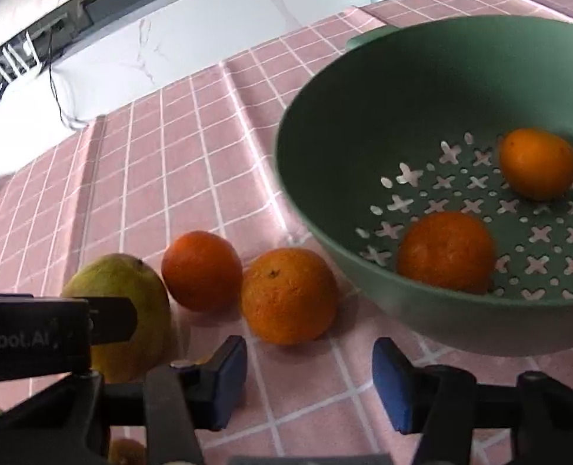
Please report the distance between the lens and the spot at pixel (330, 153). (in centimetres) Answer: Roughly 21.4 centimetres from the viewpoint.
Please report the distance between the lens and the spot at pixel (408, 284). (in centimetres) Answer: Roughly 11.1 centimetres from the viewpoint.
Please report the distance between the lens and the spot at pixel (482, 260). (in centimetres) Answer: Roughly 16.2 centimetres from the viewpoint.
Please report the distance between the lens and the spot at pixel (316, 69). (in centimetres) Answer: Roughly 39.4 centimetres from the viewpoint.
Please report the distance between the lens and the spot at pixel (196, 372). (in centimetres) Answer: Roughly 9.9 centimetres from the viewpoint.
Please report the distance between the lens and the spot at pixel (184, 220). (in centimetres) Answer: Roughly 29.6 centimetres from the viewpoint.
